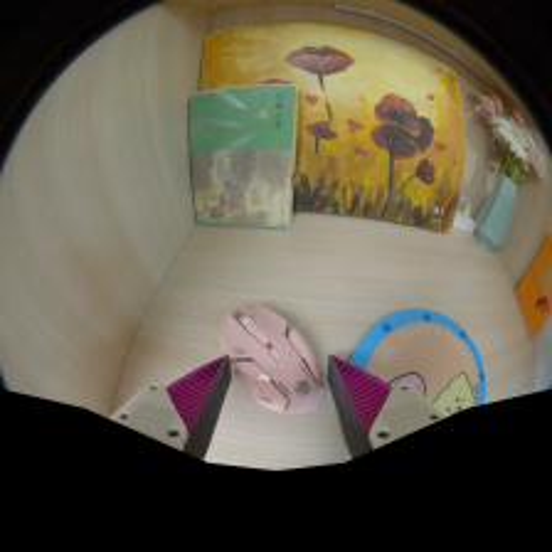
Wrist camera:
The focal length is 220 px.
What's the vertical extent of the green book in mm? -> roughly 219 millimeters
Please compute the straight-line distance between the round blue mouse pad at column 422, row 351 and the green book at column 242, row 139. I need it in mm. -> roughly 369 millimeters
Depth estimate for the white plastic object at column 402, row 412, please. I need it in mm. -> roughly 72 millimeters
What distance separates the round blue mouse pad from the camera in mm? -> roughly 193 millimeters
